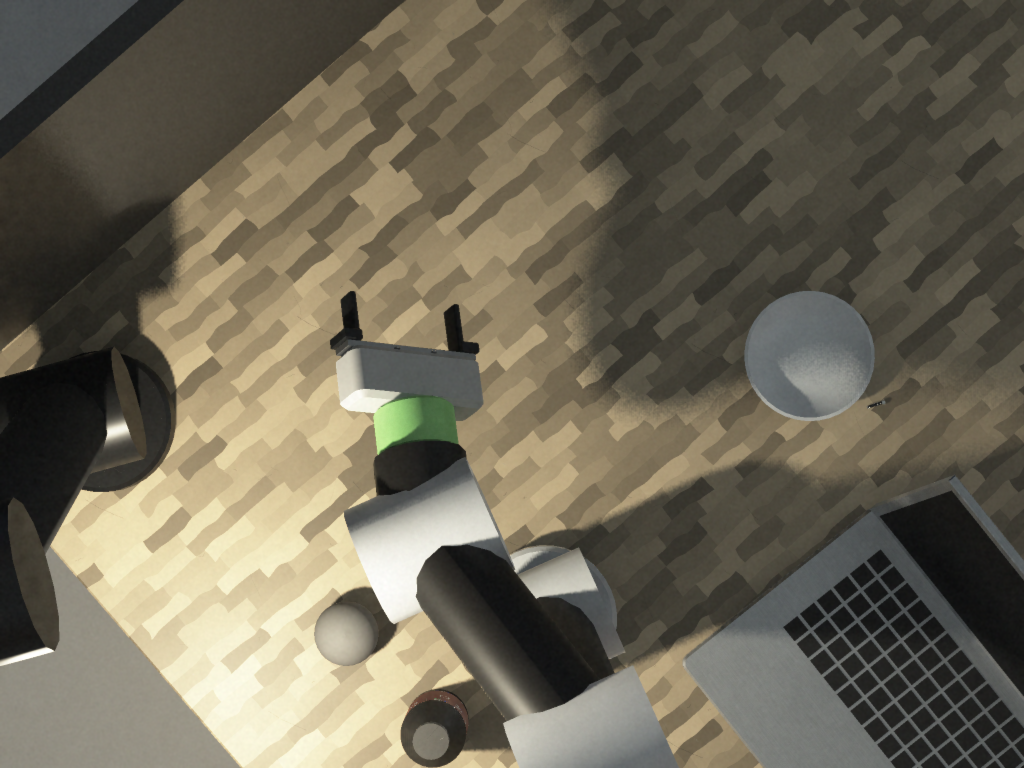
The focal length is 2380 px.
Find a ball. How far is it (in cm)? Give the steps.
Position in the image: (346, 633)
Opposite edges: (316, 623), (376, 643)
Size in the image = √((376 - 316)² + (643 - 623)²) = 63 px
Physical size ≈ 5.6 cm
Depth = focal length · physical size / size in the image = 2380 · 5.6 / 63 = 211.6 cm
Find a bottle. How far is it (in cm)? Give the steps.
Position in the image: (434, 728)
Opposite edges: (405, 718), (465, 738)
Size in the image = √((465 - 405)² + (738 - 718)²) = 63 px
Physical size ≈ 5.3 cm
Depth = focal length · physical size / size in the image = 2380 · 5.3 / 63 = 200.2 cm
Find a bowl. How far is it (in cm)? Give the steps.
Position in the image: (809, 355)
Opposite edges: (763, 310), (854, 401)
Size in the image = √((854 - 763)² + (401 - 310)²) = 129 px
Physical size ≈ 11.5 cm
Depth = focal length · physical size / size in the image = 2380 · 11.5 / 129 = 212.2 cm
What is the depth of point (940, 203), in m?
2.138
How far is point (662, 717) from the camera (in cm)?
212.6
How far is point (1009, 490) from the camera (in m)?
2.130
